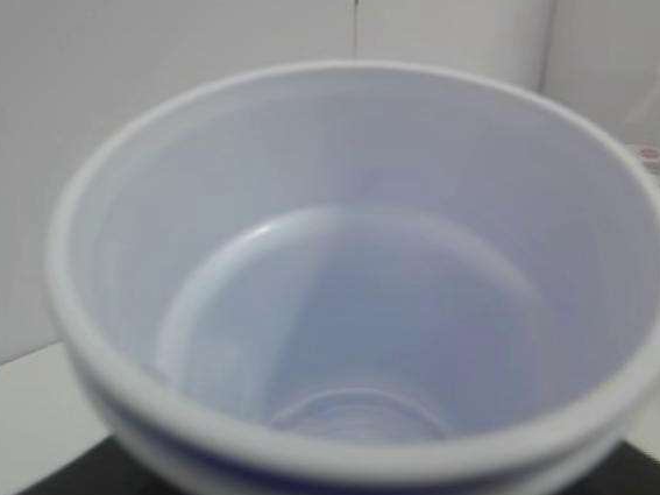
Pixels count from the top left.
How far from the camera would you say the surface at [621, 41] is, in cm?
The depth is 69.1 centimeters.
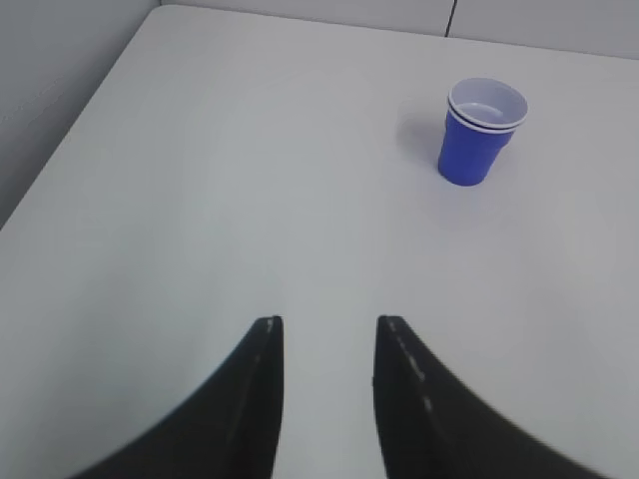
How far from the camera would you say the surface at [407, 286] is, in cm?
The depth is 40.6 centimeters.
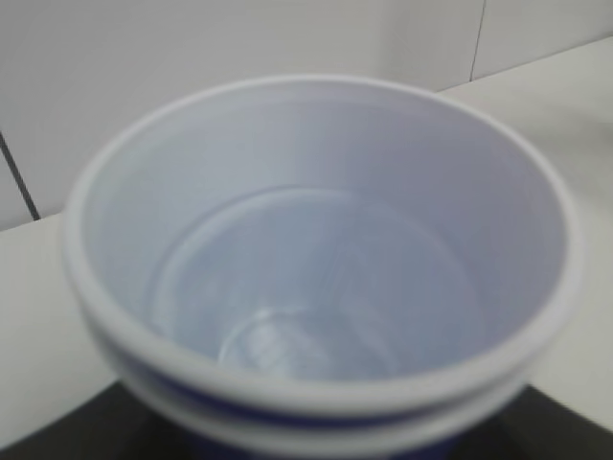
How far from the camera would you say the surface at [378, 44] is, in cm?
The depth is 34.8 centimeters.
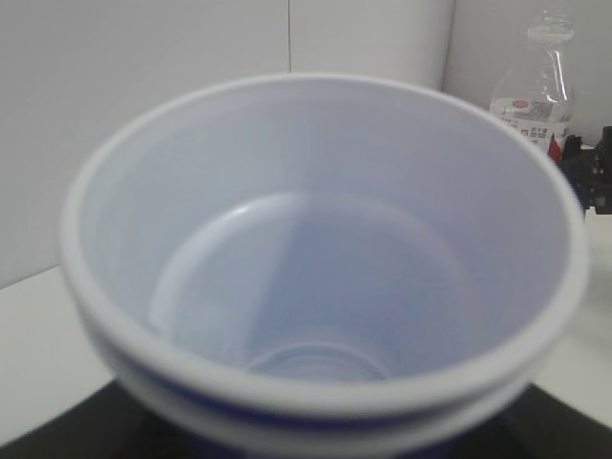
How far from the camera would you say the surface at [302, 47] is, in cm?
The depth is 53.4 centimeters.
